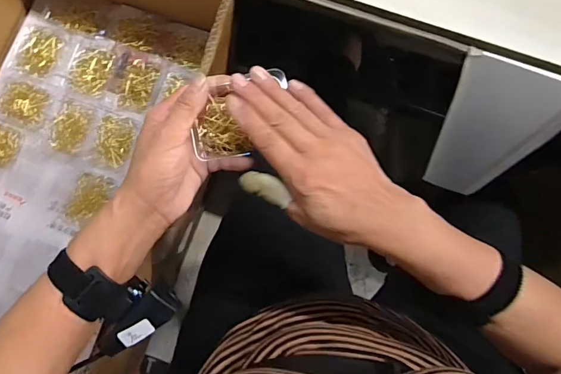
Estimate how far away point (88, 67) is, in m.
0.59
